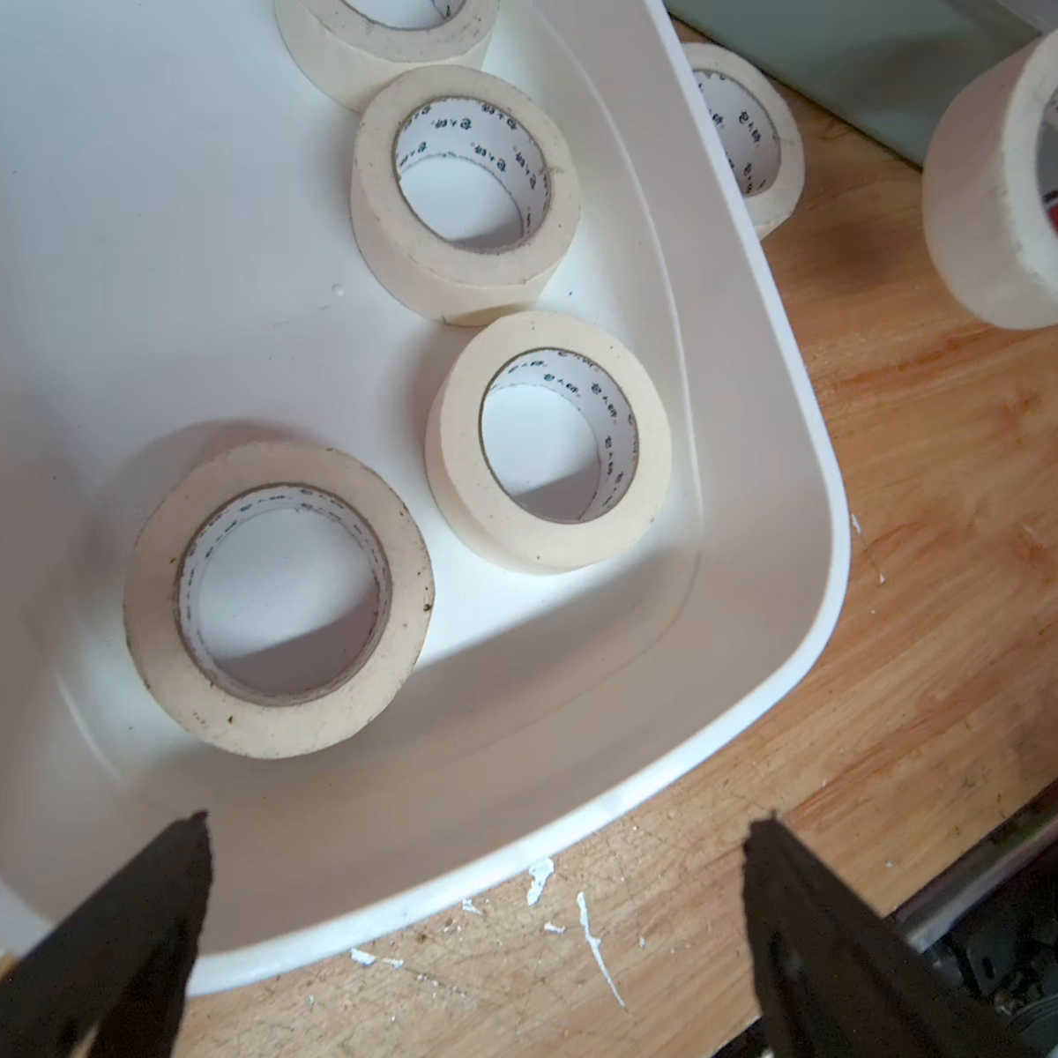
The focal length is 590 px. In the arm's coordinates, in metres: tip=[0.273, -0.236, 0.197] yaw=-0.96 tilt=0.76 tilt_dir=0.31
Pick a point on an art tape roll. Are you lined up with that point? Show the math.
Art tape roll: at (450, 112)
Spot straight below the gripper: (359, 737)
Error right in the image ≈ 0.031 m
Error up in the image ≈ 0.281 m
Image right, in the arm's axes = (cos(yaw), sin(yaw)) = (cos(-0.96), sin(-0.96)) = (0.574, -0.819)
Image up, in the arm's axes = (-sin(yaw), cos(yaw)) = (0.819, 0.574)
Move = error right · image right + error up · image up = 0.031 · (0.574, -0.819) + 0.281 · (0.819, 0.574) = (0.248, 0.136) m
New position = tip + move = (0.273, -0.236) + (0.248, 0.136) = (0.521, -0.100) m
Distance to move = √(0.248² + 0.136²) = 0.283 m
Lined up (within 0.02 m)? 0.283 ≥ 0.02, so no
